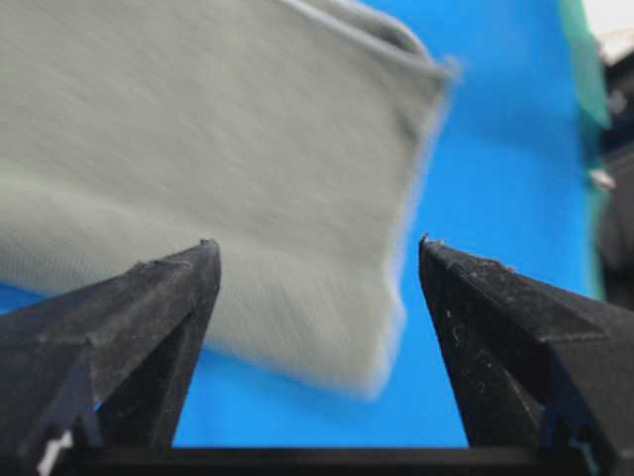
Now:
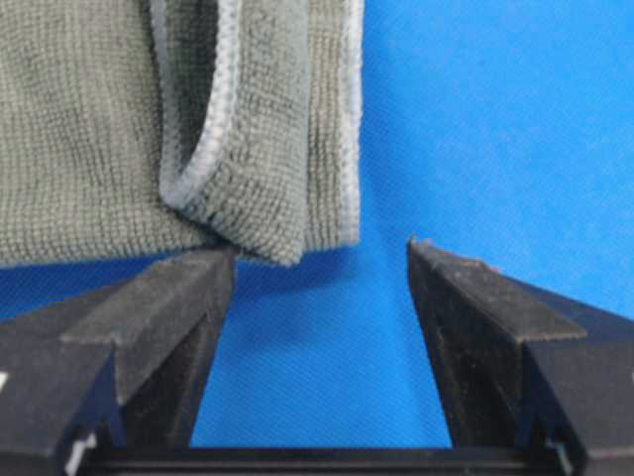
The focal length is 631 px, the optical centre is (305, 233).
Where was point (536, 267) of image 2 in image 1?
[257, 386]
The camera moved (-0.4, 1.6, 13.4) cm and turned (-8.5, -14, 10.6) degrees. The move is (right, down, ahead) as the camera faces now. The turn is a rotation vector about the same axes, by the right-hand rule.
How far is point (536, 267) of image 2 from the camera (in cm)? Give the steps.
Same point in image 1: (257, 386)
Lens distortion: small
Corrected for the turn = (257, 386) rotated by (8.5, 14, -10.6) degrees = (431, 283)
Disparity in x = 431 - 536 = -105 px
Pixels from centre = 431 - 305 = 126 px
Depth = (focal length * move right - pixels from centre * move ahead) / disparity = (631 * (-0.4) - 126 * 13.4) / (-105) = (-252.4 - 1688.4) / (-105) = -1940.8 / (-105) = 18.5 cm
